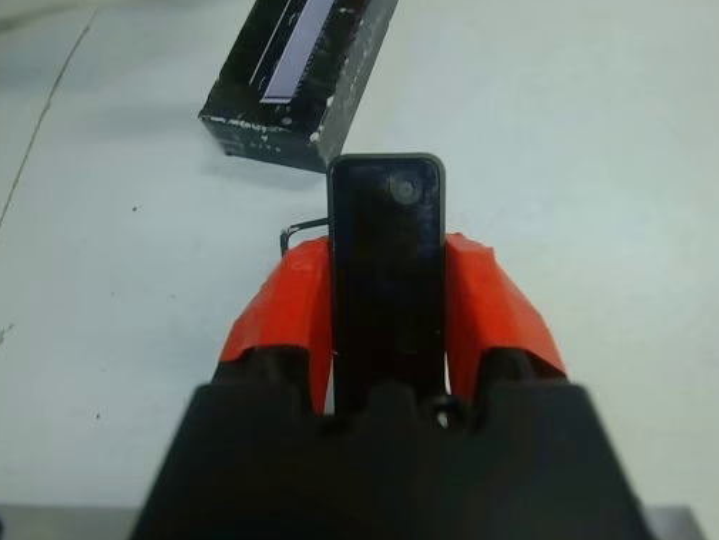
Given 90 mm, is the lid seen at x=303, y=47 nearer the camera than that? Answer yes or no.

no

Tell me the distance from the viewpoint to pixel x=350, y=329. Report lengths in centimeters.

11.1 cm or so.

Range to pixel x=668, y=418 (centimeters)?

Around 12.7 cm.

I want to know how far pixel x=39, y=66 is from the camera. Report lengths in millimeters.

Depth: 246 mm.

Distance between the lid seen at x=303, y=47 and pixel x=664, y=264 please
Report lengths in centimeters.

That's roughly 16.1 cm.

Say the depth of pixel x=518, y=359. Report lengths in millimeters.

Pixel x=518, y=359 sits about 69 mm away.

